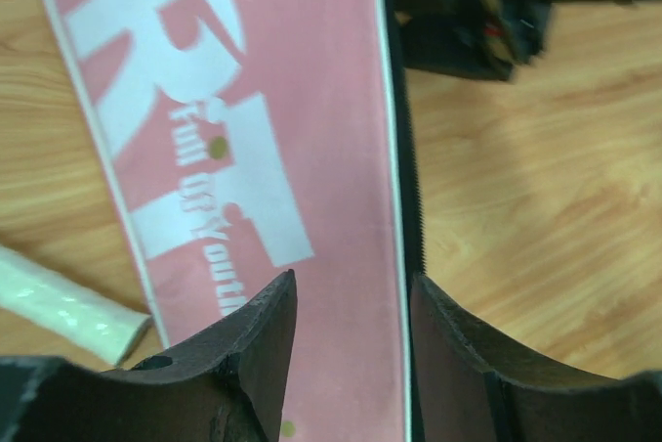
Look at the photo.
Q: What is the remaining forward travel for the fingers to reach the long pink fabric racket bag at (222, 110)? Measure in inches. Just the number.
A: 4
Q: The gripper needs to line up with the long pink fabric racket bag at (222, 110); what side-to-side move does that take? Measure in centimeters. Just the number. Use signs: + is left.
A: 7
